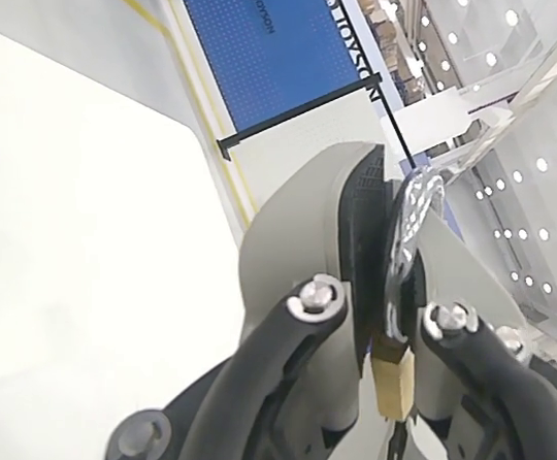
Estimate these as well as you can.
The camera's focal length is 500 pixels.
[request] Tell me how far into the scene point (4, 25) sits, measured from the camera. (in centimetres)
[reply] Approximately 166.7 centimetres.
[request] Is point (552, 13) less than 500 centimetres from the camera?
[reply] No.
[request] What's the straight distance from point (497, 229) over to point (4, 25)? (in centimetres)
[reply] Approximately 867.7 centimetres.
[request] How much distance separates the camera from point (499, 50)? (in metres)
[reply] Approximately 8.138 metres.
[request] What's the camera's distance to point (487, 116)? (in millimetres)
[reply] Approximately 8463 millimetres.
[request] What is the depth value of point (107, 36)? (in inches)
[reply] Approximately 93.2 inches.
